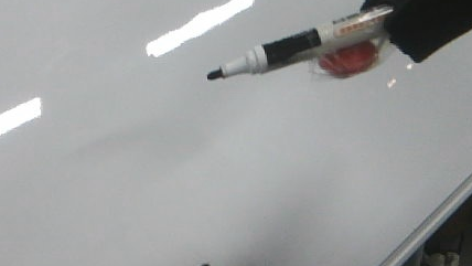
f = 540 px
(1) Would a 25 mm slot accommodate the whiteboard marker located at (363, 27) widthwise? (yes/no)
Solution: Yes
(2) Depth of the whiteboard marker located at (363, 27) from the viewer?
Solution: About 264 mm
